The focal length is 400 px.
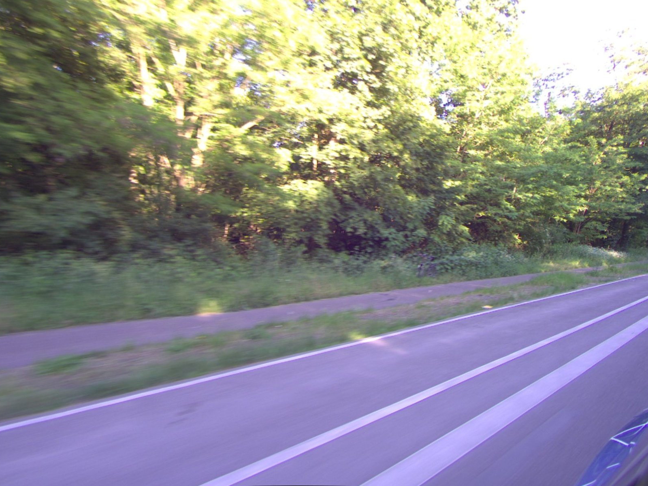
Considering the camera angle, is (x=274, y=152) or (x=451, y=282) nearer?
(x=274, y=152)

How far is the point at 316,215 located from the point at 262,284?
4.21 metres

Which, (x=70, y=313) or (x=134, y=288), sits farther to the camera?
(x=134, y=288)

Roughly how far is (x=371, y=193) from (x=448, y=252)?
493 centimetres

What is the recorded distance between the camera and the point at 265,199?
1482cm

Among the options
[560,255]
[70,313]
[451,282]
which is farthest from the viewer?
[560,255]

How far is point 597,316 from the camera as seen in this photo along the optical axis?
8.57 meters

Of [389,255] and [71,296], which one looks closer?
[71,296]

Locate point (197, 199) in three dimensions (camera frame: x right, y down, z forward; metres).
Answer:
(-3.84, -1.28, 11.98)

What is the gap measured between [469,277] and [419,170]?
4.91m

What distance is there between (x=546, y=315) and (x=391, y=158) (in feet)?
30.2

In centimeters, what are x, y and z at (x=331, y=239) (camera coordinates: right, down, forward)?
(31, -15, 1787)

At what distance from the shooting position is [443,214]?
1727 cm

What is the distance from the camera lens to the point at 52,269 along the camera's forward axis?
26.3 ft

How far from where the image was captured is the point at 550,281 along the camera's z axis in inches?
626

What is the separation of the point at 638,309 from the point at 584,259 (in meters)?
21.8

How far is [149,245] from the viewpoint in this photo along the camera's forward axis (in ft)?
33.9

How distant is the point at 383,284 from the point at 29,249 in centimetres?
971

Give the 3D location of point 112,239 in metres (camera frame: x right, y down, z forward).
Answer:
(-5.68, -0.10, 10.50)

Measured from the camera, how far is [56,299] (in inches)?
287

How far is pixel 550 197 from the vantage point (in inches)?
952

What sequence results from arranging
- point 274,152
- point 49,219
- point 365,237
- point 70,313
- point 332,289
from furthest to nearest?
point 365,237 > point 274,152 > point 332,289 > point 49,219 > point 70,313

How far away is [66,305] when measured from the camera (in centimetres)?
710
